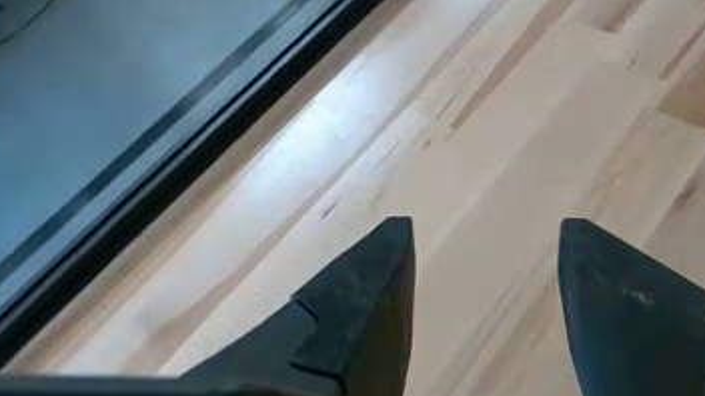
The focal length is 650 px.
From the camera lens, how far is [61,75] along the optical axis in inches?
93.99

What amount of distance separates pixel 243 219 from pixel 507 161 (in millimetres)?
172

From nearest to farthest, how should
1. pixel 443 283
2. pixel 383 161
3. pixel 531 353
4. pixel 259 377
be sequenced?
pixel 259 377 < pixel 531 353 < pixel 443 283 < pixel 383 161

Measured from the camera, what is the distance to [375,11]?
0.497 meters

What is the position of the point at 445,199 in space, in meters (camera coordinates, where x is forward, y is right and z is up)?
(0.374, 0.054, 0.000)

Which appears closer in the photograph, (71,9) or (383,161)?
(383,161)

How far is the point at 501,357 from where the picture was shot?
12.26 inches

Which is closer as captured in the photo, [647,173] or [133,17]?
[647,173]

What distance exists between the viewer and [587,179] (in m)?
0.344

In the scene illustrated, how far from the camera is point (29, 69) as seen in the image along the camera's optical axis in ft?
8.146

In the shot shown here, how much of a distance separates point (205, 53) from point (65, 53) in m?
0.645

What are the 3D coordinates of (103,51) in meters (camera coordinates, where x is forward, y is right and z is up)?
(2.382, -0.875, 0.526)

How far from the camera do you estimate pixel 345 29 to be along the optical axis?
0.492m

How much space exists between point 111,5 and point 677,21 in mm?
2535

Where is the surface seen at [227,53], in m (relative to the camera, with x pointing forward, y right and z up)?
(2.112, -0.396, 0.467)

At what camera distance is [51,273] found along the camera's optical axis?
45.0cm

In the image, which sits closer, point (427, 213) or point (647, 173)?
point (647, 173)

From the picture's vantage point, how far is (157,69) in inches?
86.38

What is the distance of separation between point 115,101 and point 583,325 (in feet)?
7.369

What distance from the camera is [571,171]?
0.350 meters

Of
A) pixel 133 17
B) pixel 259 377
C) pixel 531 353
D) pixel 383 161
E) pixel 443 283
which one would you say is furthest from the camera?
pixel 133 17

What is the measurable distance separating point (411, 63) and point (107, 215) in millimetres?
229

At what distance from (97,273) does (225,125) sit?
4.99 inches
